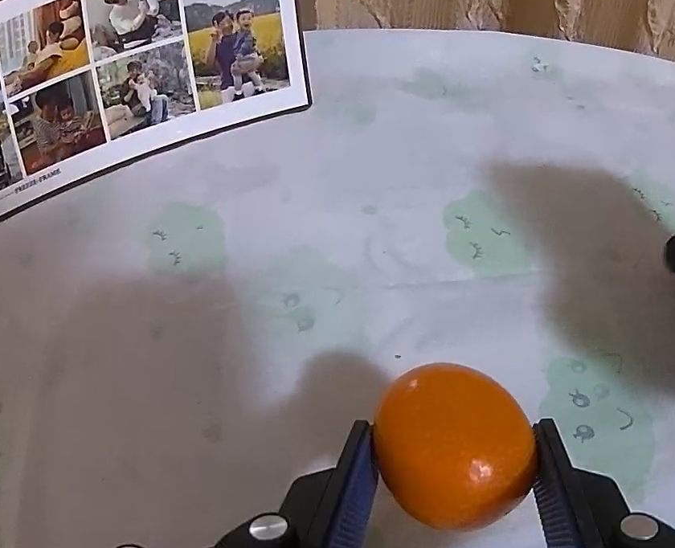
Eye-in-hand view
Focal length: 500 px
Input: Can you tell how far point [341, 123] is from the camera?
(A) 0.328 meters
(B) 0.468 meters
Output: A
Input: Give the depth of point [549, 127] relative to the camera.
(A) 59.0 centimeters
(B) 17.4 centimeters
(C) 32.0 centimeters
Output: C
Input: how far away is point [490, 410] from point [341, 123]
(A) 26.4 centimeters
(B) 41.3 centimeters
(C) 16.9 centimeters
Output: A
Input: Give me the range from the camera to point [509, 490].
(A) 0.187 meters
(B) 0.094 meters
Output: B
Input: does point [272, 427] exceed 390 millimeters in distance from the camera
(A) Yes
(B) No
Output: B
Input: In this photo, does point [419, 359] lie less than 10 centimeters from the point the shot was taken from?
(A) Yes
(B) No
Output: B
